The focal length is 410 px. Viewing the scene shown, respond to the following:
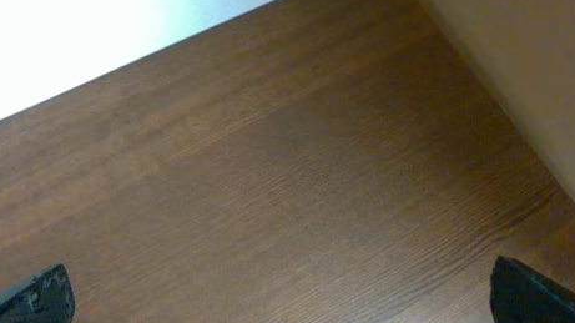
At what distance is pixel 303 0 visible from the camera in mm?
568

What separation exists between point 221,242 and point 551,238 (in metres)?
0.40

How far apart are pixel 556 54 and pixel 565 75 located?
1.05 inches

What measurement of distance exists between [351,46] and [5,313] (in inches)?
21.18

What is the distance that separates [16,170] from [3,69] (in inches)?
4.84

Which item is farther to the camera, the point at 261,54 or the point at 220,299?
the point at 261,54

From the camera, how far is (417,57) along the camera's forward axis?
562 millimetres

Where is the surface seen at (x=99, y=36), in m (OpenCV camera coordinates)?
(-0.209, -0.138, 0.430)

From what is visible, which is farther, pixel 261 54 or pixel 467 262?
pixel 261 54

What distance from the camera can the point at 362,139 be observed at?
1.696ft

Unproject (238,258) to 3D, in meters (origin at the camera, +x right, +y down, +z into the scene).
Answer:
(-0.055, 0.108, 0.457)

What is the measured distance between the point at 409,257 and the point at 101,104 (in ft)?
1.36

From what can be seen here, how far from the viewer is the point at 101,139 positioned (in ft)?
1.56

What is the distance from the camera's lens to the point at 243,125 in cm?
50.3

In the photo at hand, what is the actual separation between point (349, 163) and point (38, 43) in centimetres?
37.0

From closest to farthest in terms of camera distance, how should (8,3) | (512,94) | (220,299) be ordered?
(8,3) → (220,299) → (512,94)

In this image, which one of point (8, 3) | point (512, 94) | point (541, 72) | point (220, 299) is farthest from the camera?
point (512, 94)

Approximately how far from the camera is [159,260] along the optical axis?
1.463 feet

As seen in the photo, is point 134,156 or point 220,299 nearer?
point 220,299

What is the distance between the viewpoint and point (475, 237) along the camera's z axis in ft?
1.64

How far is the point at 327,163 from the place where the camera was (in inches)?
19.76

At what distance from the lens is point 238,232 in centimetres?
46.5

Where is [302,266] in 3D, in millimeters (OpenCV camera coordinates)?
(16, 117, 464)
